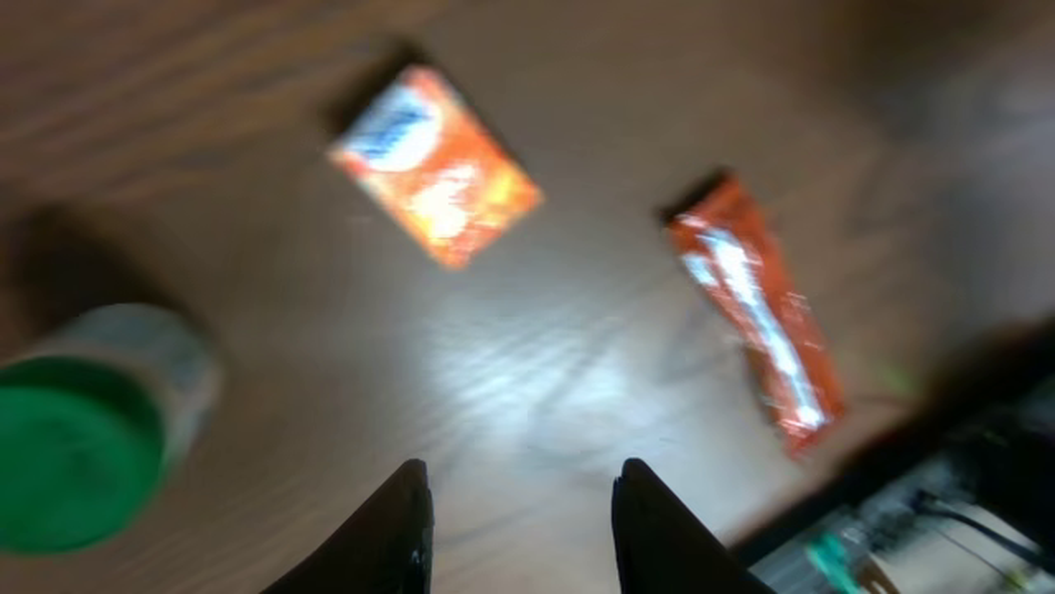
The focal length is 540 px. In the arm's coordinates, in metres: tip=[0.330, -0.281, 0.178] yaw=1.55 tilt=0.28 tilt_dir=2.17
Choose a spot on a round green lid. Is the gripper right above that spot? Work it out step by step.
Round green lid: pixel (83, 451)
Where the gripper would land: (451, 268)
Offset right in the picture ≈ -0.132 m
Offset up in the picture ≈ -0.045 m
Picture right, in the arm's axes = (cos(yaw), sin(yaw)) = (cos(1.55), sin(1.55)) = (0.021, 1.000)
Picture up, in the arm's axes = (-sin(yaw), cos(yaw)) = (-1.000, 0.021)
Move = offset right × picture right + offset up × picture up = -0.132 × (0.021, 1.000) + (-0.045) × (-1.000, 0.021) = (0.042, -0.133) m
Target = tip + move = (0.330, -0.281) + (0.042, -0.133) = (0.372, -0.414) m
Distance to move = √(0.042² + (-0.133)²) = 0.139 m
Lined up (within 0.02 m)? 0.139 ≥ 0.02, so no
